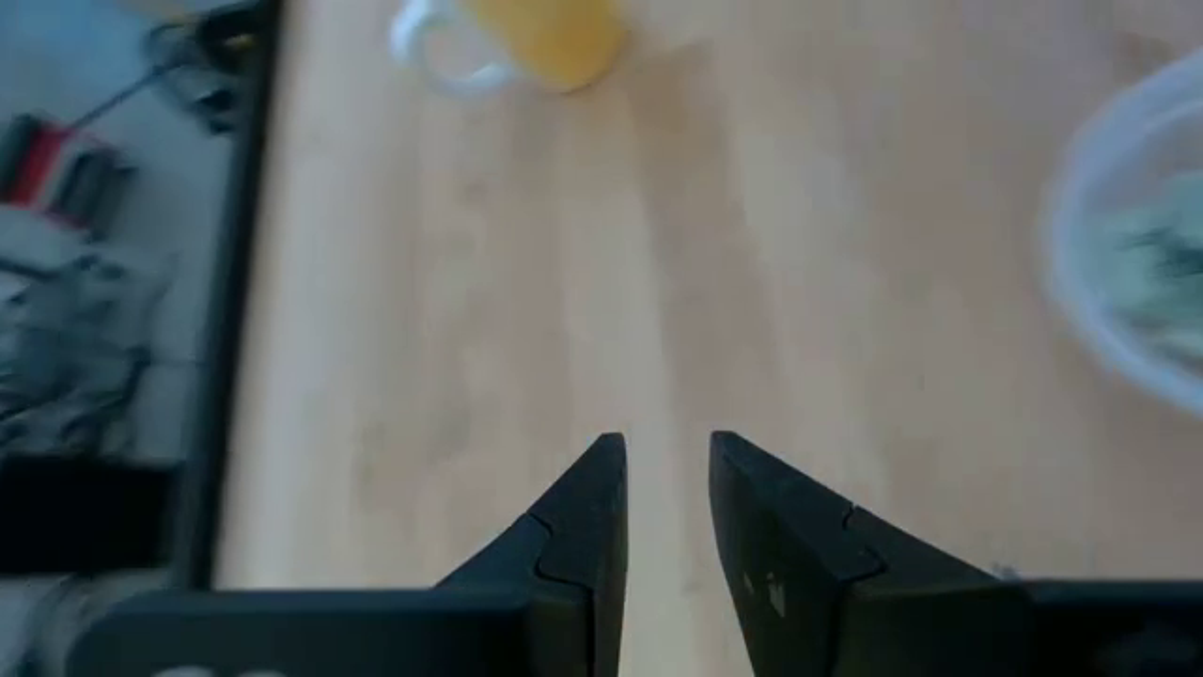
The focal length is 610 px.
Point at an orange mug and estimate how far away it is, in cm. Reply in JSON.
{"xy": [549, 40], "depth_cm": 29.3}
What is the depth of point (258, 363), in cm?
40.1
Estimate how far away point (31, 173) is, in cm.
252.5
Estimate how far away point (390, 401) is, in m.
0.34
